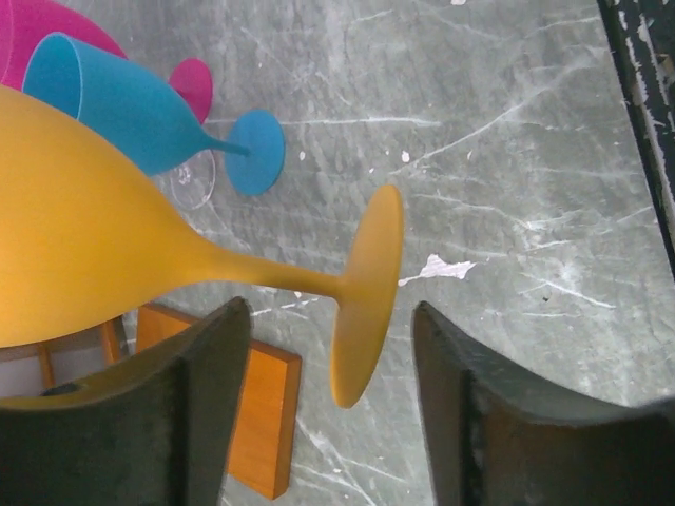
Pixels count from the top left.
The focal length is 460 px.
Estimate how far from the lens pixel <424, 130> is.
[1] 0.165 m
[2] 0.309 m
2
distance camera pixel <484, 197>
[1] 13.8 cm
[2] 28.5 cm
2
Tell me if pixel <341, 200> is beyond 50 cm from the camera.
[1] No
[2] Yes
1
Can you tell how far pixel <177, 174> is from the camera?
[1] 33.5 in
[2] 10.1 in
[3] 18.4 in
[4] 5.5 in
3
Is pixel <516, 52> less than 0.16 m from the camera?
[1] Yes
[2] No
2
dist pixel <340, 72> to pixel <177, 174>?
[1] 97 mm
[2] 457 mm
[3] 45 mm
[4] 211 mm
4
